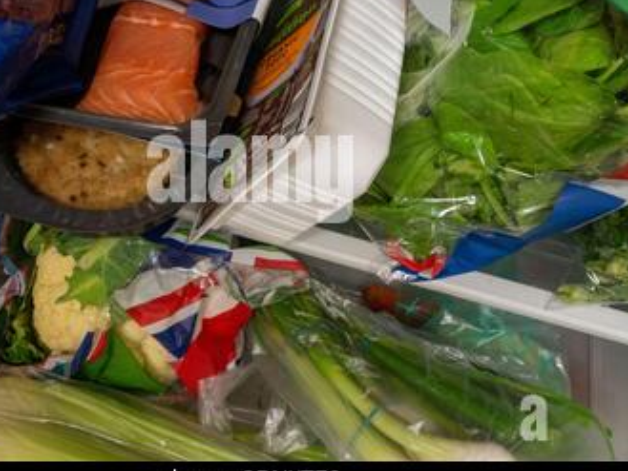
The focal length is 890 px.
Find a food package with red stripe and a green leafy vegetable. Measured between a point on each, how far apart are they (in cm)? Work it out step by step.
Food package with red stripe: at (121, 309), depth ≈ 62.6 cm
Green leafy vegetable: at (407, 391), depth ≈ 58.1 cm
Gap across the image ≈ 19.9 cm
Depth gap = 62.6 - 58.1 = 4.5 cm
Total distance = sqrt(gap across the image^2 + depth gap^2) = sqrt(19.9^2 + 4.5^2) = 20.4 cm
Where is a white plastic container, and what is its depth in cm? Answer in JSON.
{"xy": [333, 117], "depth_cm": 49.2}
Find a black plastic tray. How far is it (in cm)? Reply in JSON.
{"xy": [209, 86], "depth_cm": 58.8}
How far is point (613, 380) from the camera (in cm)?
71.6
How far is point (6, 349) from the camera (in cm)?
63.6
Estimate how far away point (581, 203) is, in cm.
54.5
